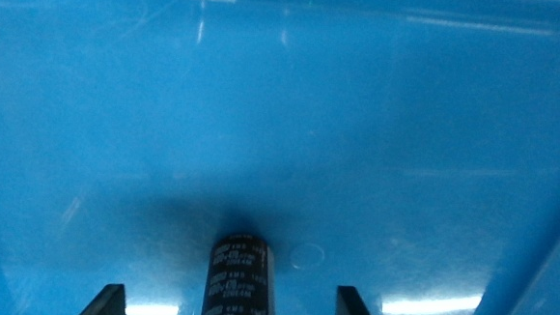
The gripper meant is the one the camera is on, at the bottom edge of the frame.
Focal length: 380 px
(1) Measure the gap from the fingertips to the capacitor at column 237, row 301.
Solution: 2.9 centimeters
